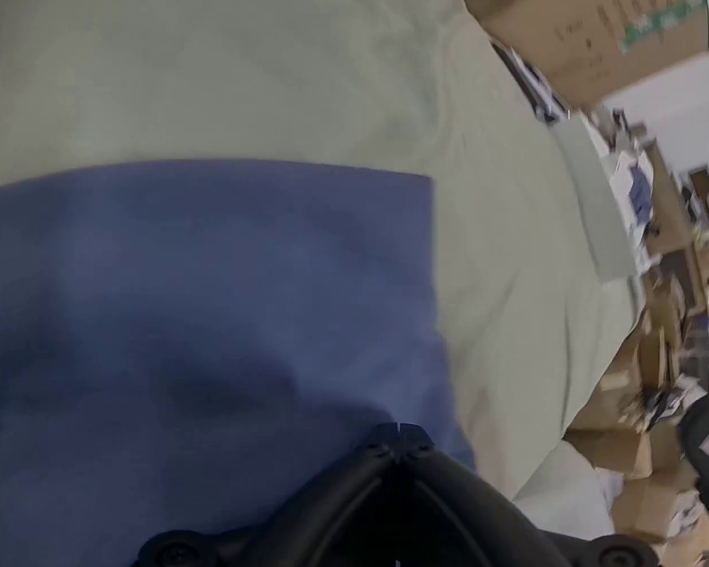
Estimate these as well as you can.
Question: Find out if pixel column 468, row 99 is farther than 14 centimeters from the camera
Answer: yes

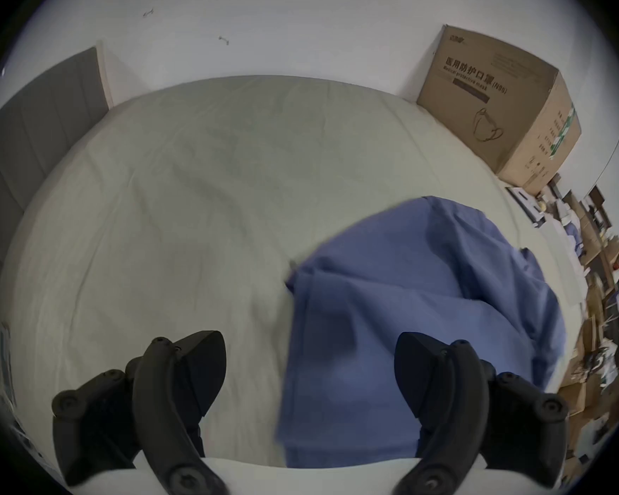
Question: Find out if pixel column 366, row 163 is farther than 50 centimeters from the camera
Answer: no

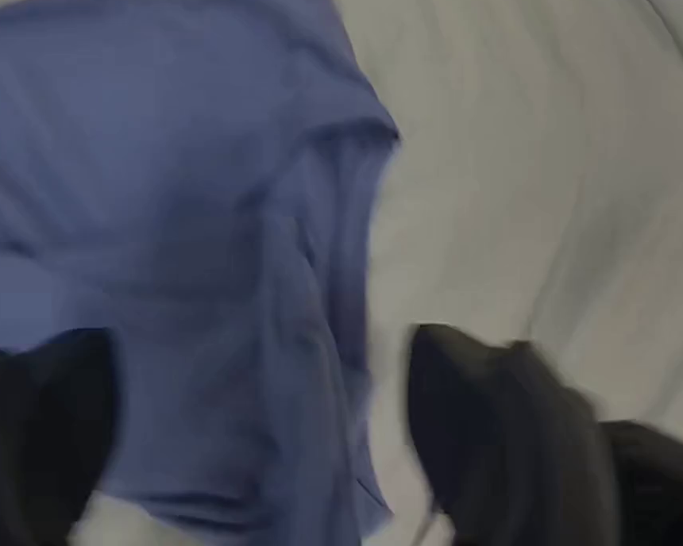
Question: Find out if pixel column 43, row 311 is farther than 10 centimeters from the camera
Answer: yes

